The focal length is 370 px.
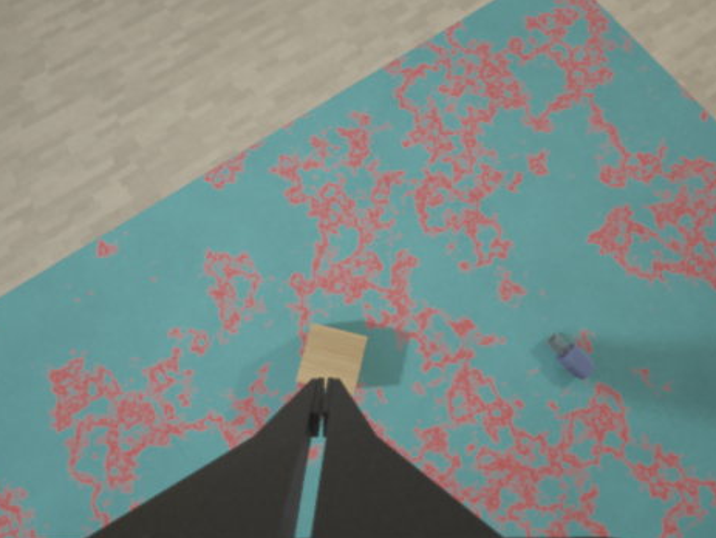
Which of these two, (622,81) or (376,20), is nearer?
(622,81)

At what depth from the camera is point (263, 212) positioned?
330 mm

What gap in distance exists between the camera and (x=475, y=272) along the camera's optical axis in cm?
32.8

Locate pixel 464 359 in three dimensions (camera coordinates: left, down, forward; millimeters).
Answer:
(-89, 76, 313)

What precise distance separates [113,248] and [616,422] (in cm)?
44.8

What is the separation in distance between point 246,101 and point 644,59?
1.138 metres

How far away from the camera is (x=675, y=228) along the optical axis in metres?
0.344

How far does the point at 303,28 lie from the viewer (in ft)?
4.234

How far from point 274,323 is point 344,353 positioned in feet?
0.249

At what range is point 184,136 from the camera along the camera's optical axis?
1192 mm

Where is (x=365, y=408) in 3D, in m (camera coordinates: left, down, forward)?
(-0.006, 0.114, 0.302)

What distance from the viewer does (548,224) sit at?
33.9cm

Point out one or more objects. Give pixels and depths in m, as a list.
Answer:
- block (331, 356): 0.268 m
- plug (571, 356): 0.305 m

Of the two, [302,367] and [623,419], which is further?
[623,419]

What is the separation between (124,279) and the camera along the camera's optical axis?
1.029 feet

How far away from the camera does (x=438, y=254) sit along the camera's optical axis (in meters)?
0.330

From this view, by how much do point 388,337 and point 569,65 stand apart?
0.331 m

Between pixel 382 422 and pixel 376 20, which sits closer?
pixel 382 422
